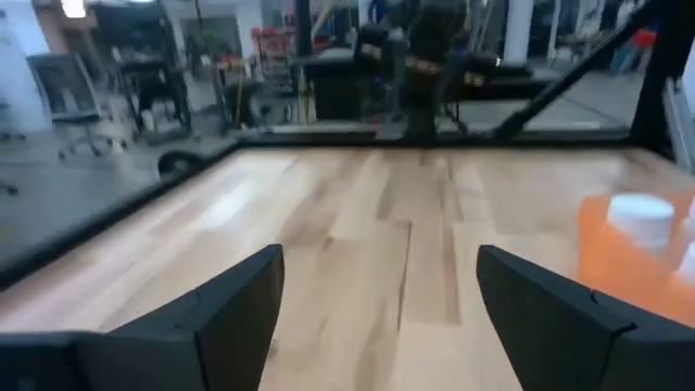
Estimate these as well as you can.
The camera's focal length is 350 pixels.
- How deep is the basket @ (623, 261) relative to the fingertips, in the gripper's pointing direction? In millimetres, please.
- Close to 120 millimetres.
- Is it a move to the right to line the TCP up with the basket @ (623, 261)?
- Yep.
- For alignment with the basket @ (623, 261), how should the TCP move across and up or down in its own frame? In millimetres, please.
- Go 183 millimetres right and 70 millimetres down.
